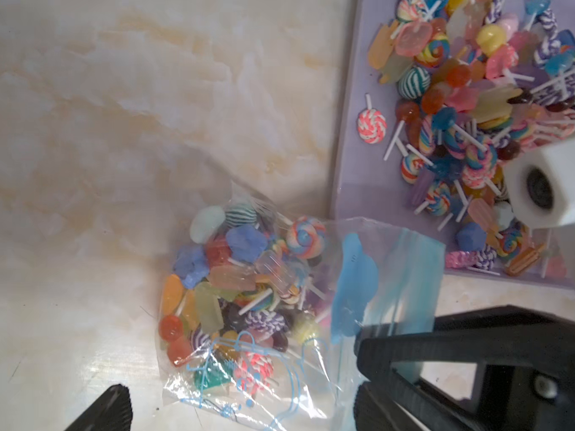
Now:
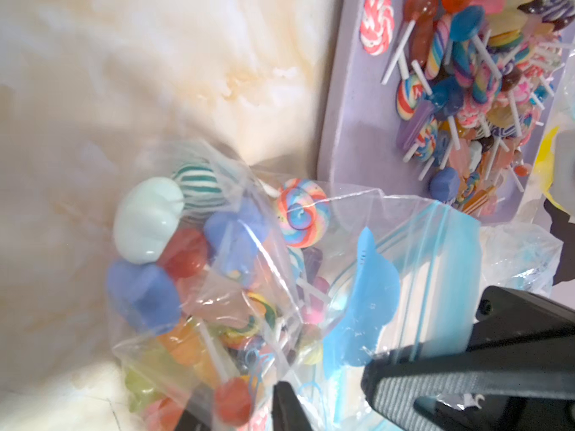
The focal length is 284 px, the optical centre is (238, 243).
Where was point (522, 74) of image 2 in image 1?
[521, 146]
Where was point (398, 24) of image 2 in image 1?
[393, 123]
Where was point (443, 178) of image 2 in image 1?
[464, 230]
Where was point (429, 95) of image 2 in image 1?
[431, 166]
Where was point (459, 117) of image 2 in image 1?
[464, 181]
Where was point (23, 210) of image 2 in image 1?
[166, 220]
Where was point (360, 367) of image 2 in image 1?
[352, 337]
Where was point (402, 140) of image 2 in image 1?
[410, 197]
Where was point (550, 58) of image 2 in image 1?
[558, 132]
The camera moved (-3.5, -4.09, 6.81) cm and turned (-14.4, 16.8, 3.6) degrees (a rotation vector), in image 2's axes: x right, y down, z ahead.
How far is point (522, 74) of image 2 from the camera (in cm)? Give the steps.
In image 1: (521, 146)
Lens distortion: small, but non-square pixels can throw off triangulation
Depth by eye: about 18.2 cm
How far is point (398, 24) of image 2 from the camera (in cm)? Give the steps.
In image 1: (393, 123)
Lens distortion: small, but non-square pixels can throw off triangulation
Depth by eye: about 14.5 cm
